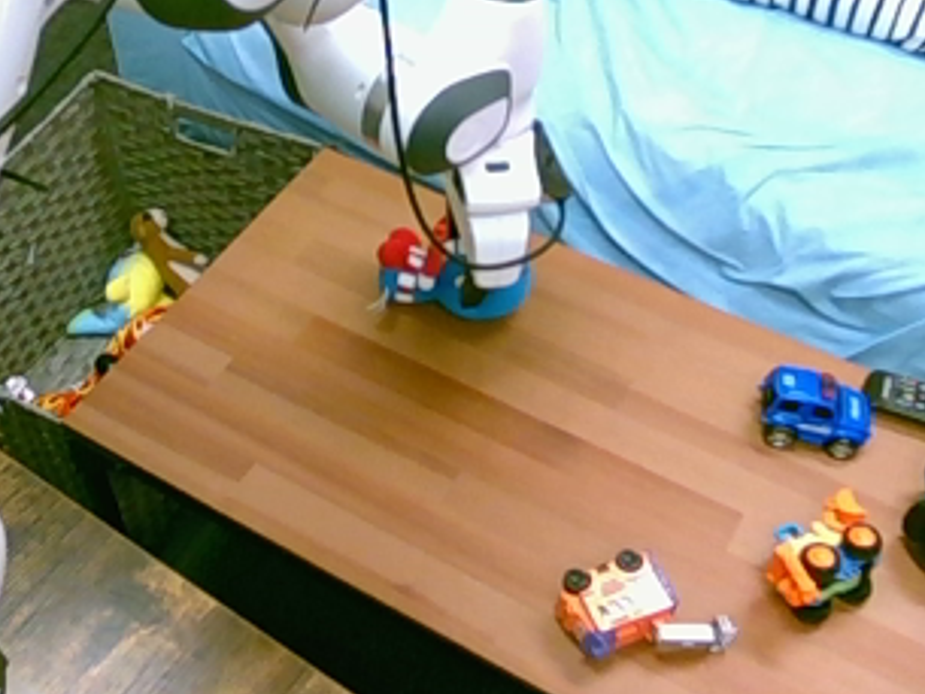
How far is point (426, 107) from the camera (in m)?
0.886
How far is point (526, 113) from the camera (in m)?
0.996
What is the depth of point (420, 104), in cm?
88.8
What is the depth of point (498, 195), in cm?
98.8
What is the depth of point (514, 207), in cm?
99.9
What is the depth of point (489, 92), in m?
0.902
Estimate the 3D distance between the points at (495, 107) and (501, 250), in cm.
15.8
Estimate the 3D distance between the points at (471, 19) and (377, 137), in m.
0.113
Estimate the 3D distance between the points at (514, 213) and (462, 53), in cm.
16.6
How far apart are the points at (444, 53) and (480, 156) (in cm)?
8.7
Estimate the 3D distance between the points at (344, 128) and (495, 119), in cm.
11.9
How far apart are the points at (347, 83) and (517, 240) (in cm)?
20.9
